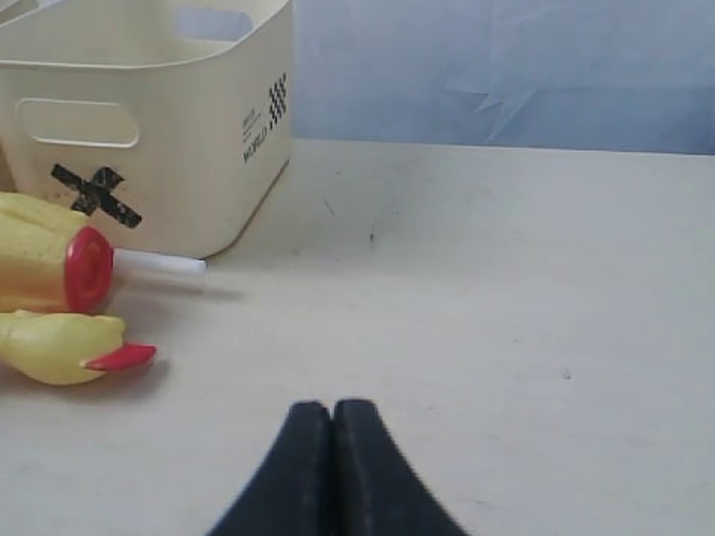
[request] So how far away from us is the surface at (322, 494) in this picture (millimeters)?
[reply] 89 millimeters.
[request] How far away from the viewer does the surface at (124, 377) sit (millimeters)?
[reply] 414 millimeters.
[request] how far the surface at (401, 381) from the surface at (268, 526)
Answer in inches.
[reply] 13.1 inches.
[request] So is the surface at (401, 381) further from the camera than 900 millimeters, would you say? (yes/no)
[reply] No.
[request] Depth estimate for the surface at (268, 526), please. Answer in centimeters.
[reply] 8.0 centimeters.
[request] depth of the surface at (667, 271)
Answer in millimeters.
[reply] 499 millimeters.
